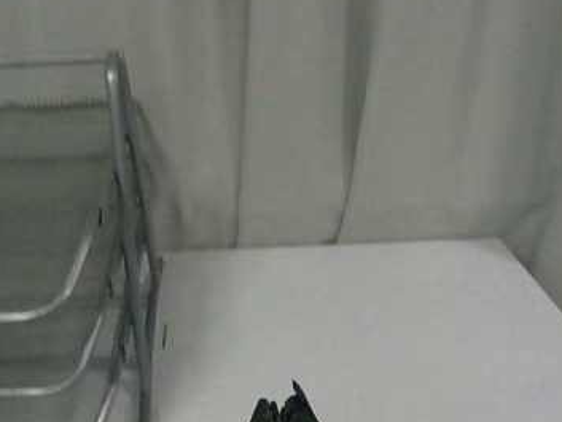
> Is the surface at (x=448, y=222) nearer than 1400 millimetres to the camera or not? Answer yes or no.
Yes
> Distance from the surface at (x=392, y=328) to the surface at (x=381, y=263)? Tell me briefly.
Just about 114 millimetres.
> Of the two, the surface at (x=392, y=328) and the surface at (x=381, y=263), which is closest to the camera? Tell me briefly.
Pretty sure it's the surface at (x=392, y=328).
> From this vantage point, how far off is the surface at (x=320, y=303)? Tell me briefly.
The surface at (x=320, y=303) sits about 639 millimetres away.
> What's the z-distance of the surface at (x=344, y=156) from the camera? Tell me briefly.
Roughly 681 millimetres from the viewpoint.
